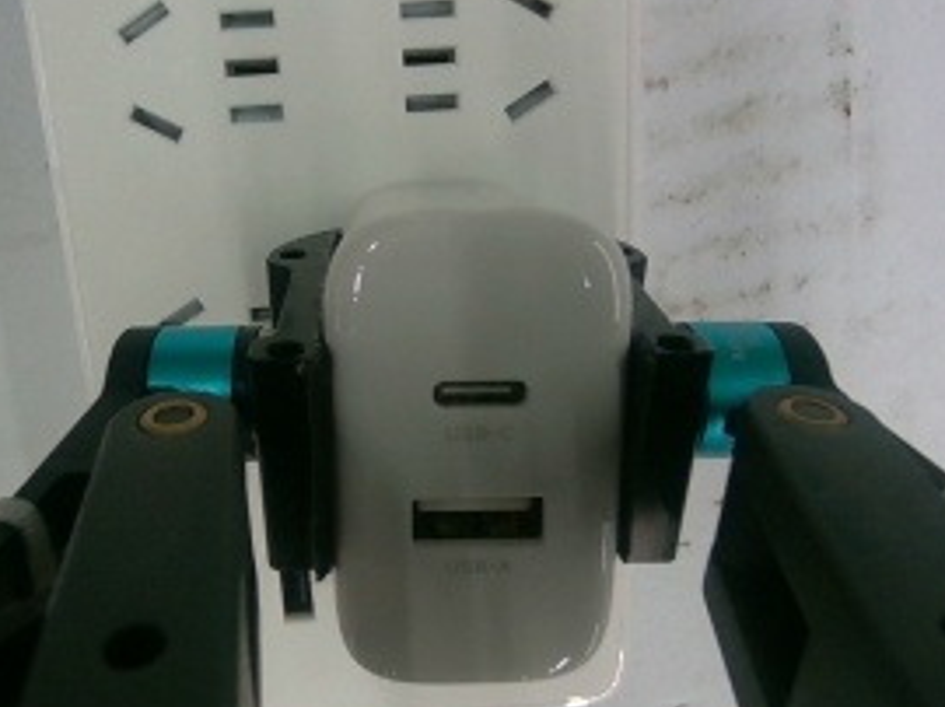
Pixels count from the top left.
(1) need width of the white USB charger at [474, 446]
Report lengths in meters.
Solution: 0.031 m
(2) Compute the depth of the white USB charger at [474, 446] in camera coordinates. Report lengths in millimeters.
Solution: It's 85 mm away.
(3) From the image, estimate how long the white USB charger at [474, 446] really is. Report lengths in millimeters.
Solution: around 56 mm
